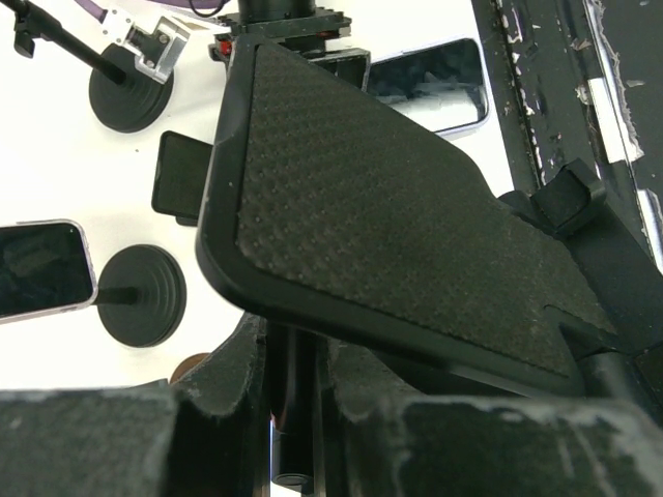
Tell me how far into the scene the surface at (511, 157) sits, measured from the camera.
[1] 75.9 cm [2] 38.5 cm
Answer: 2
Which lies at the greater depth: the surface at (578, 55) or the surface at (125, 194)?
[1] the surface at (125, 194) [2] the surface at (578, 55)
Answer: 1
Hey, which is nearer the camera, the surface at (339, 170) or the surface at (113, 256)?
[1] the surface at (113, 256) [2] the surface at (339, 170)
Answer: 2
I want to know how far the surface at (202, 352) is from the camera.
[1] 45.4 cm [2] 21.3 cm
Answer: 1
What's the z-distance of the surface at (616, 283) from the camera?
[1] 1.8 cm [2] 3.4 cm [3] 11.2 cm [4] 6.1 cm
Answer: 3
What distance separates the surface at (339, 170) from the surface at (202, 352)?
[1] 10.2 cm [2] 16.3 cm [3] 41.8 cm [4] 26.1 cm
Answer: 3
Distance of the surface at (616, 283) relative to the surface at (511, 157)?
[1] 16.5 cm [2] 9.1 cm [3] 53.5 cm [4] 29.7 cm
Answer: 4
